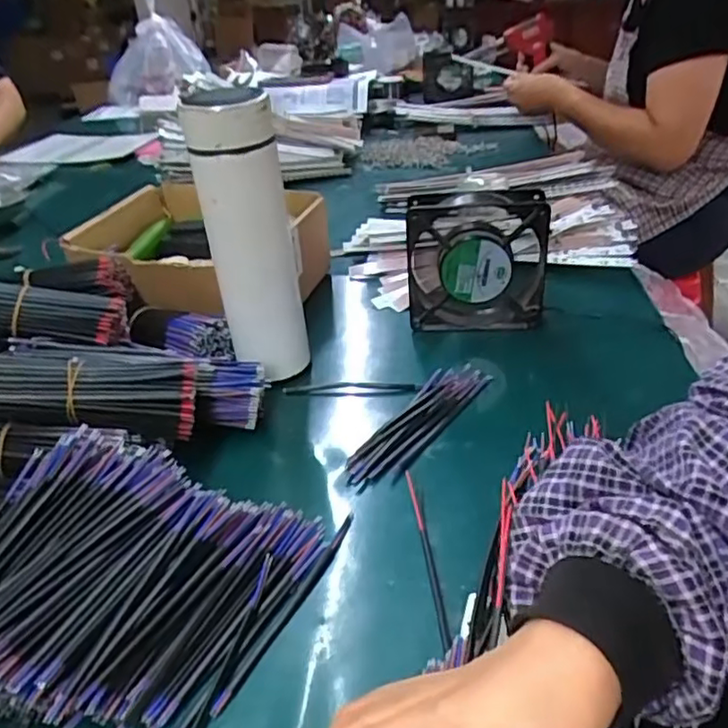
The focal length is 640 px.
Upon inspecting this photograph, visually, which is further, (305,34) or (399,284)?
(305,34)

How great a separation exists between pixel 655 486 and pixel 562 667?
10.0cm

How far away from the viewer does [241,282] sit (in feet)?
1.682

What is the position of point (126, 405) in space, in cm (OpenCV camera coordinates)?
(-15.7, 2.8, 42.6)

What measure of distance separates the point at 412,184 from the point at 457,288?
35.9cm

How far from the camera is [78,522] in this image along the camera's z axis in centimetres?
36.3

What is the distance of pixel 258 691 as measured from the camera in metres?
0.312

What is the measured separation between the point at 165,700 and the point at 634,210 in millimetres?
1028

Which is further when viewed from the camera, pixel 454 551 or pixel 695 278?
pixel 695 278

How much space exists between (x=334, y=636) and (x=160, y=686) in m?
0.089

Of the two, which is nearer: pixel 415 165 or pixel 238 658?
pixel 238 658

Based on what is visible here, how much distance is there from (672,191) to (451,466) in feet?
2.777

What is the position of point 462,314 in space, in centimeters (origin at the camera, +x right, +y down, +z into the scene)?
(9.2, -4.6, 60.0)

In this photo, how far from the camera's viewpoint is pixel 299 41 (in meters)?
2.245

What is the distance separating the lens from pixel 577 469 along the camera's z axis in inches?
11.96

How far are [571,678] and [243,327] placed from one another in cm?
38.2

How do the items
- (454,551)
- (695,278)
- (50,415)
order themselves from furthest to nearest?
1. (695,278)
2. (50,415)
3. (454,551)

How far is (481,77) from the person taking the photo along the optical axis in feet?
5.014

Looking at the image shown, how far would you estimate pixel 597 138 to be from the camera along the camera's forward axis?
1.122 m

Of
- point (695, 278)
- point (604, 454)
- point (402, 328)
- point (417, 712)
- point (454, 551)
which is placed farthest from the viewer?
point (695, 278)

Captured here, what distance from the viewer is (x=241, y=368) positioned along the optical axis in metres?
0.497

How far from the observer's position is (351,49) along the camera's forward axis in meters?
1.461

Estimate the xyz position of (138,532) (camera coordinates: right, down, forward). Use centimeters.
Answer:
(-12.8, 9.5, 36.4)
